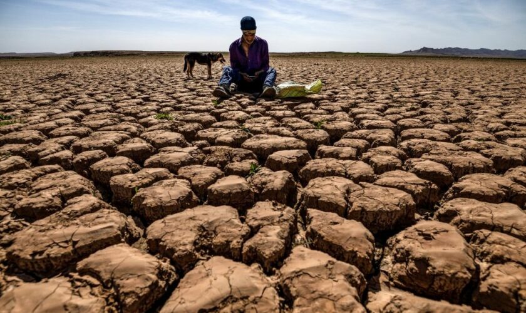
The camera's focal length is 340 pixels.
**camera to the blue jeans distance pls**
~409 cm

**how far is it the blue jeans at (247, 85) to the man sitting on cracked ground at (248, 66)**
~23 cm

**From where this photo was taken, how far away is the man sitting on cracked ground?**
~402 cm

